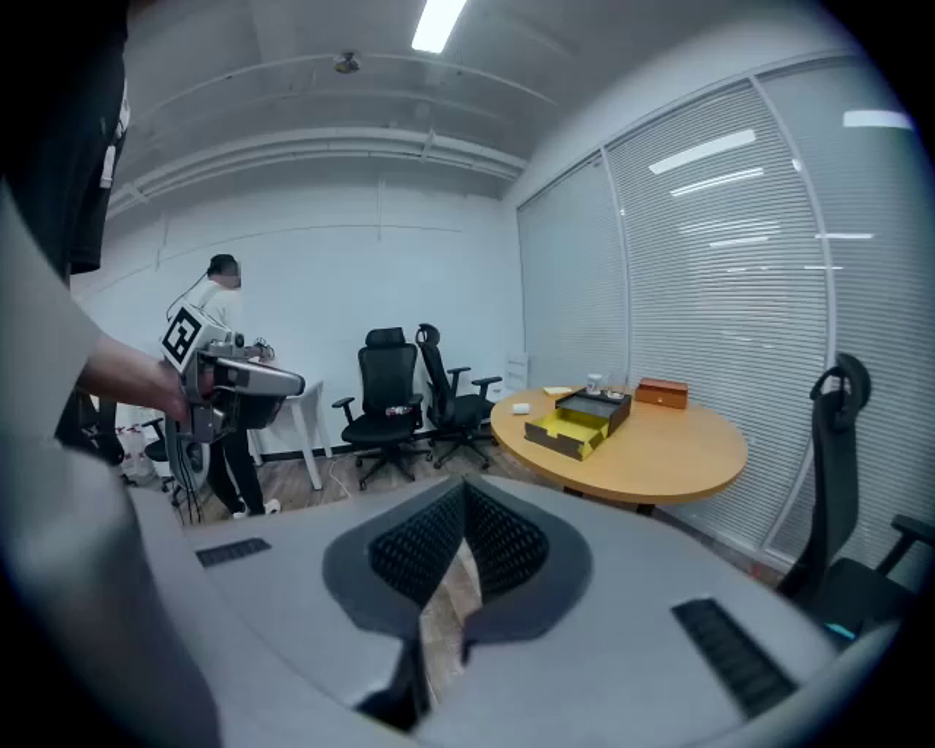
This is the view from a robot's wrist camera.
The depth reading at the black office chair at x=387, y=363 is 181.3 centimetres.
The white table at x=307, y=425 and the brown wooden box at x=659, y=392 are 259.8 centimetres apart.
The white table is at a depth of 177.3 centimetres.
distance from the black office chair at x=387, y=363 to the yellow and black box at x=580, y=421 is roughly 156.1 centimetres
